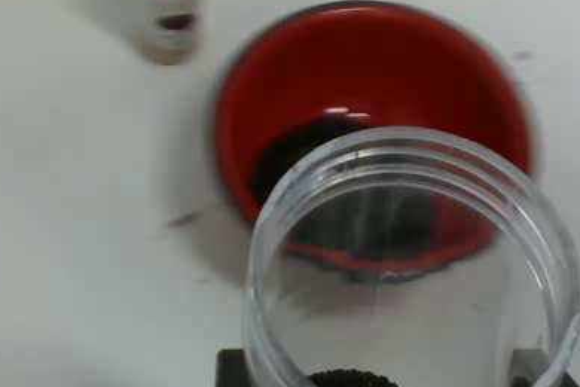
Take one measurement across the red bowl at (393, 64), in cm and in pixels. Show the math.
Actual size ≈ 14.4 cm
Edges: (215, 127), (505, 74)
Apparent size = √((505 − 215)² + (127 − 74)²) = 295 px
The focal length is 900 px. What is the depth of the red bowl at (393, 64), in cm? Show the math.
Depth = focal length × actual size ÷ apparent size = 900 × 14.4 ÷ 295 = 43.9 cm
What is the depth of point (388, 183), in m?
0.19
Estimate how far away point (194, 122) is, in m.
0.49
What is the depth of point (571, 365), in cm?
44.6
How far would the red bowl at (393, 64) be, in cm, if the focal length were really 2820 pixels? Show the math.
Depth = focal length × actual size ÷ apparent size = 2820 × 14.4 ÷ 295 = 137.7 cm
